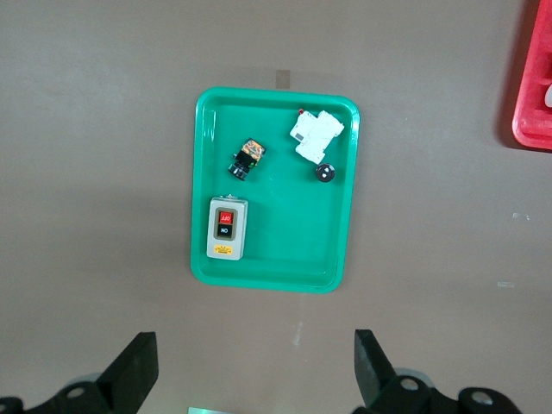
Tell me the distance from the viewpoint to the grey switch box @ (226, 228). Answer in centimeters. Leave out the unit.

53.8

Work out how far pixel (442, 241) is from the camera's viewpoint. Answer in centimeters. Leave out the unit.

58.9

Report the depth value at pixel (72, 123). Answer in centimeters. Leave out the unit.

56.6

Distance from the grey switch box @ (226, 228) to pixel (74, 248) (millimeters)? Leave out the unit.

300

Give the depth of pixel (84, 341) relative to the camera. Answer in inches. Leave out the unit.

25.2

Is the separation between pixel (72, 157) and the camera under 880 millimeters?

yes

